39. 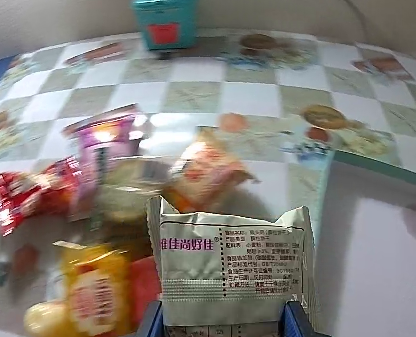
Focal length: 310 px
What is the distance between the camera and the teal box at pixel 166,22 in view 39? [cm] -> ~37.6 centimetres.
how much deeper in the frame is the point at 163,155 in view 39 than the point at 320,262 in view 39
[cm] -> ~7.6 centimetres.
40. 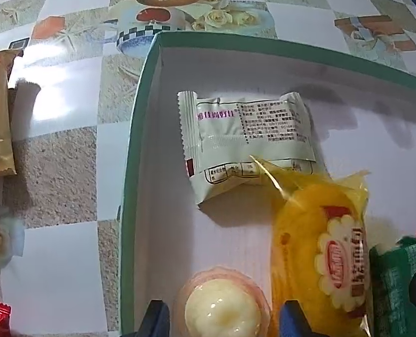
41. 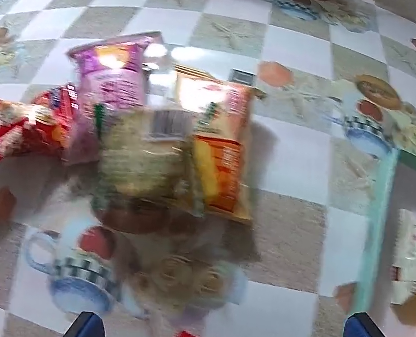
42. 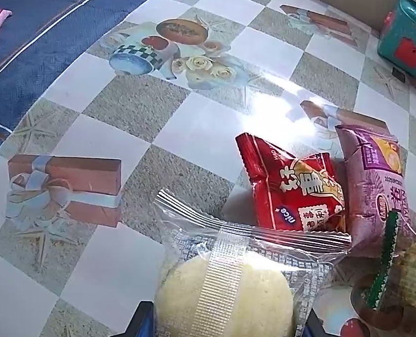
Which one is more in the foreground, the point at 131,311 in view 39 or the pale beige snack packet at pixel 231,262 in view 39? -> The pale beige snack packet at pixel 231,262 in view 39.
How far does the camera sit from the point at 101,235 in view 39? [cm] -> ~24.3 centimetres.
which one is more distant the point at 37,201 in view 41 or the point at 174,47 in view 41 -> The point at 174,47 in view 41.
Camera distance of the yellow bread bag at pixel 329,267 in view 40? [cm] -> ~11.2 centimetres.
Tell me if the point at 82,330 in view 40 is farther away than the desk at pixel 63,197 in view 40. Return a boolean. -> False
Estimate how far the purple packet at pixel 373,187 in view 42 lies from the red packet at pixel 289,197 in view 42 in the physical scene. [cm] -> ~6.7 centimetres.
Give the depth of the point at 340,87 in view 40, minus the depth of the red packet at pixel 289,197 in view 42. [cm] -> 3.8 centimetres.
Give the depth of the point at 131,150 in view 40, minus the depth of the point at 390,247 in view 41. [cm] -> -3.5 centimetres.
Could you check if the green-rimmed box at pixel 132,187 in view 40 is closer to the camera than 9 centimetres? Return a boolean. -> False
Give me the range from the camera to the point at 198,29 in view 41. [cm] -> ~27.3 centimetres.
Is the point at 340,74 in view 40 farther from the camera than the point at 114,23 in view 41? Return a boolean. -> False
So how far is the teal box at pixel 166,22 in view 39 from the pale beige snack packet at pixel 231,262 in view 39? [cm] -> ~35.9 centimetres.
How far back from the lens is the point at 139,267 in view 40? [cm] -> ~14.6 centimetres.
